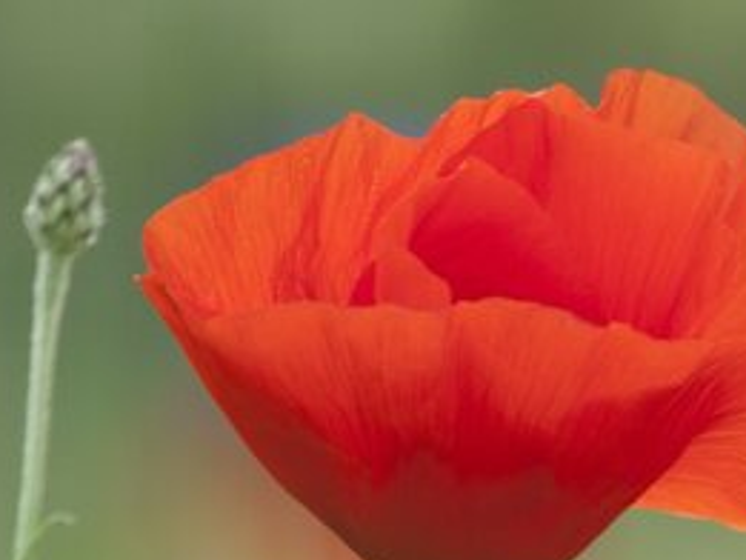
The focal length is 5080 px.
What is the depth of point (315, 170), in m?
0.486
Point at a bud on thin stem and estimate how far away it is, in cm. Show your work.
Position in the image: (67, 201)
Endpoints: (55, 252), (81, 141)
Apparent size = sqrt((81 - 55)**2 + (252 - 141)**2) = 114 px
True size ~ 1.1 cm
Distance from the camera = focal length * true size / apparent size = 5080 * 1.1 / 114 = 49.0 cm
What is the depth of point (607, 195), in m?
0.500
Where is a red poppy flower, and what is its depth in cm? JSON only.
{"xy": [524, 335], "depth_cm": 47.4}
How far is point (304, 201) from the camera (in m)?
0.484
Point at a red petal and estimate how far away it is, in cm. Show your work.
Position in the image: (450, 427)
Endpoints: (210, 387), (673, 461)
Apparent size = sqrt((673 - 210)**2 + (461 - 387)**2) = 469 px
True size ~ 4.4 cm
Distance from the camera = focal length * true size / apparent size = 5080 * 4.4 / 469 = 47.7 cm
